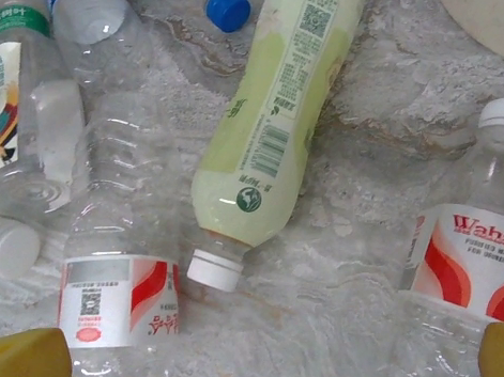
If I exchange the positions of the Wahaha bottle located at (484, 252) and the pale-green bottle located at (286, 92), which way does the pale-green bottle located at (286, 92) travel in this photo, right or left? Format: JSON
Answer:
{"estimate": "right"}
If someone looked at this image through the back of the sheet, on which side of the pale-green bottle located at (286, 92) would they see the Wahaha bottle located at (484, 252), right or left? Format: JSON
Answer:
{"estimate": "left"}
